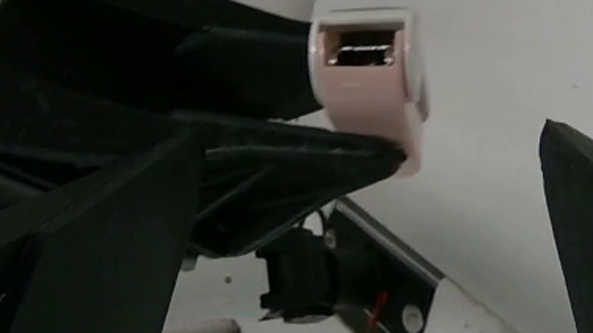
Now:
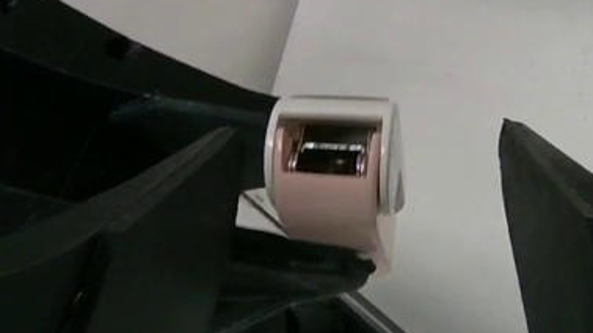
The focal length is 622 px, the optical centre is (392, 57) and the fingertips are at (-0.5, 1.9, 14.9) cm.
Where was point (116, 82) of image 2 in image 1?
[179, 18]
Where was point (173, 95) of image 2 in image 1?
[228, 26]
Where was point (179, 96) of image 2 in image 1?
[233, 26]
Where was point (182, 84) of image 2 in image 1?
[234, 17]
